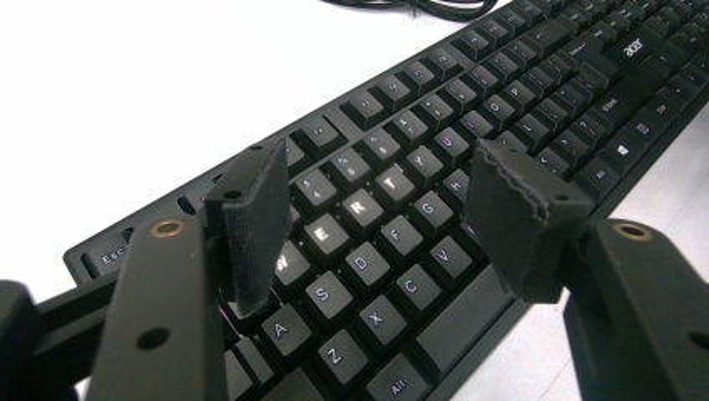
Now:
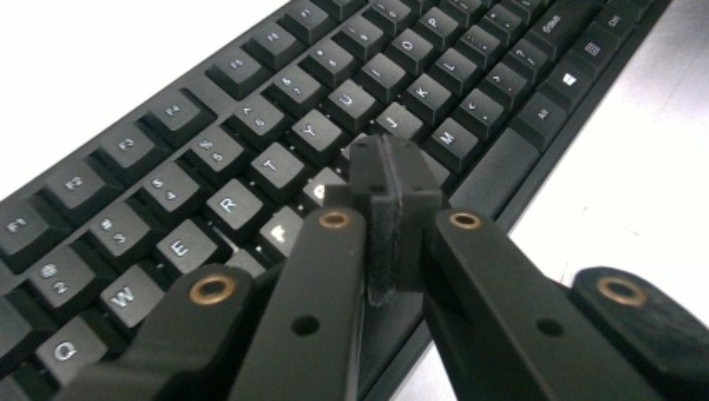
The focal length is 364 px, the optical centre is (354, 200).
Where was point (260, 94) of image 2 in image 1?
[381, 128]
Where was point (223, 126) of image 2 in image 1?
[354, 148]
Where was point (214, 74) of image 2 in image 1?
[348, 108]
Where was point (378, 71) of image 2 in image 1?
[472, 123]
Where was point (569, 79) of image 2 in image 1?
[622, 150]
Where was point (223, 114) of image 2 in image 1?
[352, 140]
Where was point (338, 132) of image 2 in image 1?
[441, 166]
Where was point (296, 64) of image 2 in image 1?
[409, 109]
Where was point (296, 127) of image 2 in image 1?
[409, 157]
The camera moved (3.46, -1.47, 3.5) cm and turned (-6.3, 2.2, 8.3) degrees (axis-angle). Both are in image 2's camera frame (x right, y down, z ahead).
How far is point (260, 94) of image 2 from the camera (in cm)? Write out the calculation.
In image 1: (381, 128)
Lens distortion: small
Corrected for the turn = (381, 128) rotated by (6.3, -2.2, -8.3) degrees = (354, 83)
Shift in x = 354 - 260 = 94 px
Pixels from centre = 354 - 354 = 0 px
Depth = (focal length * move right - pixels from centre * move ahead) / shift = (364 * 3.46 - 0 * 3.5) / 94 = (1259.44 - 0) / 94 = 1259.44 / 94 = 13.4 cm
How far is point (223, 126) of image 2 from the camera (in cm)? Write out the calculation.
In image 1: (354, 148)
Lens distortion: small
Corrected for the turn = (354, 148) rotated by (6.3, -2.2, -8.3) degrees = (329, 108)
Shift in x = 329 - 223 = 106 px
Pixels from centre = 329 - 354 = -25 px
Depth = (focal length * move right - pixels from centre * move ahead) / shift = (364 * 3.46 - (-25) * 3.5) / 106 = (1259.44 - (-87.5)) / 106 = 1346.94 / 106 = 12.7 cm
